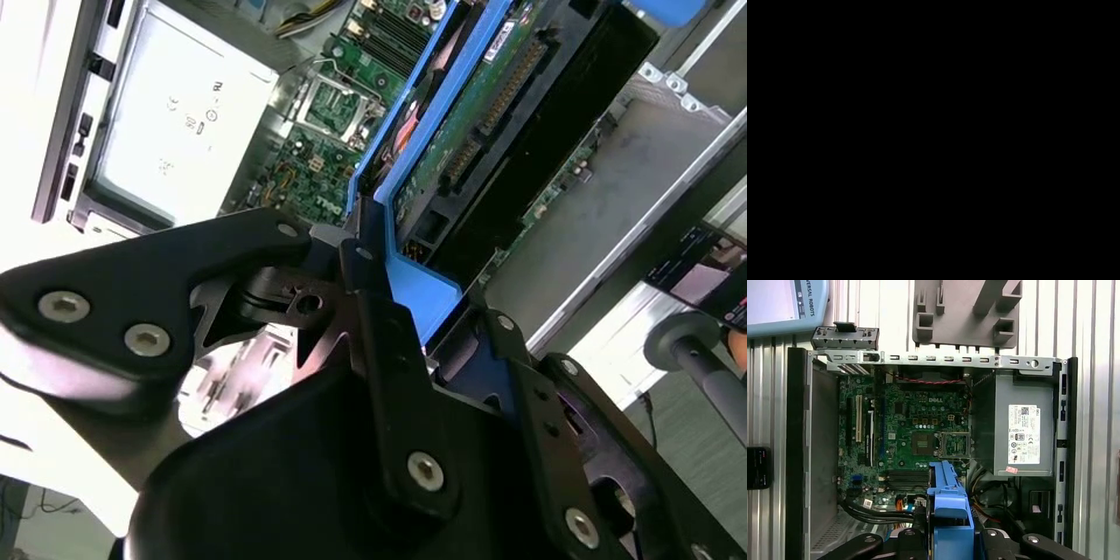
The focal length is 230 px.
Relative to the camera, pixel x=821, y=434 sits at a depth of three hundred sixty millimetres.
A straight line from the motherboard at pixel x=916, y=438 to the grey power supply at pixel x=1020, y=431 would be one hundred ninety-nine millimetres long.
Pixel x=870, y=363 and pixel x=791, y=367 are ninety-four millimetres apart.
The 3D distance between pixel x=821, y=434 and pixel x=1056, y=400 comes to three hundred forty-four millimetres.
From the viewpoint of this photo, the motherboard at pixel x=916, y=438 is four hundred thirty-five millimetres away.
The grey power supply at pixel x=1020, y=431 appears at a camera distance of three hundred two millimetres.
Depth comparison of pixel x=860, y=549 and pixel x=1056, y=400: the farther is pixel x=1056, y=400.
